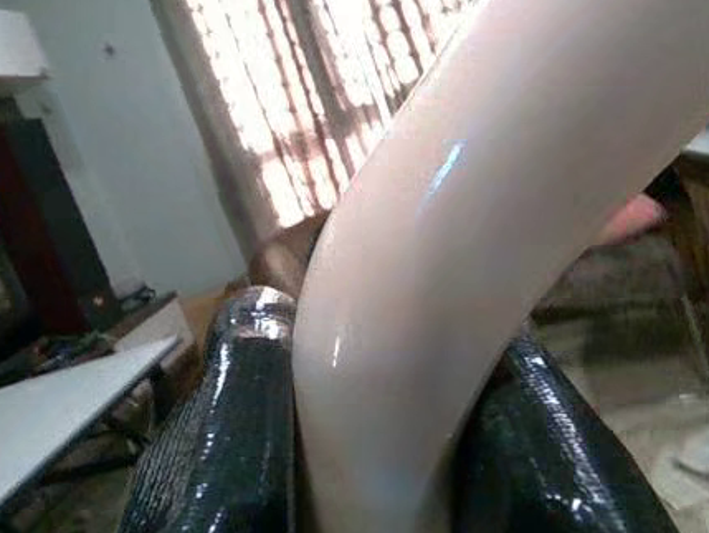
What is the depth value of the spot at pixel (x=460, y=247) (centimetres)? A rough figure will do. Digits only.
6

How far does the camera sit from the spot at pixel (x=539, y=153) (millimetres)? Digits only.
62

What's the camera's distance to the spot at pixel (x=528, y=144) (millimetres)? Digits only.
62

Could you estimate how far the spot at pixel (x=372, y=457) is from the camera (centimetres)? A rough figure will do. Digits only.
7

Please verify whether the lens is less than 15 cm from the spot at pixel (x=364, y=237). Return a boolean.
True

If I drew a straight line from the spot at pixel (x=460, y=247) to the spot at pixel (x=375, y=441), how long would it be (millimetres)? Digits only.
22

